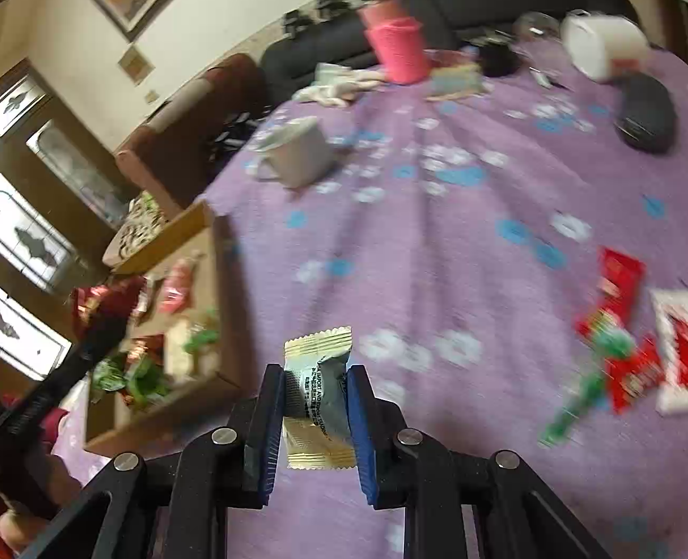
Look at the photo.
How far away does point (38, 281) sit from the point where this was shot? 192.7 centimetres
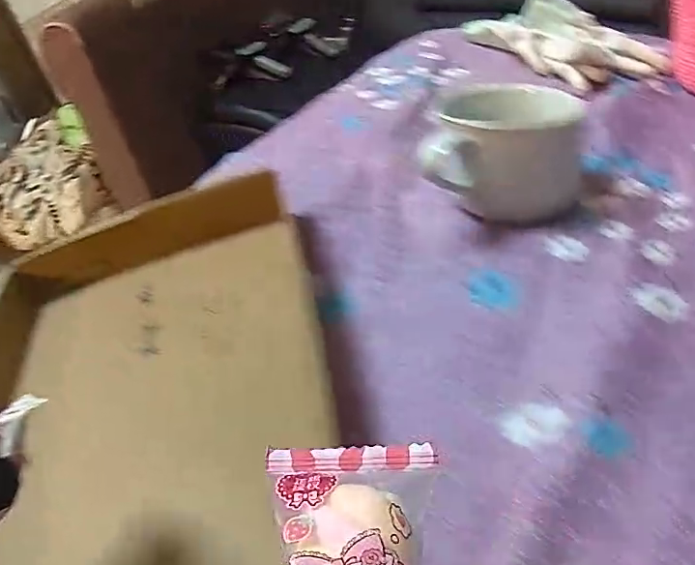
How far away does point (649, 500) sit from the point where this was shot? 19.0 centimetres
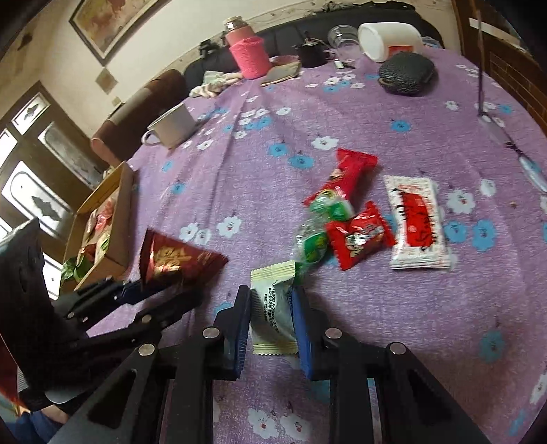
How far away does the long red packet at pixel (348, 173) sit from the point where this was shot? 14.8 centimetres
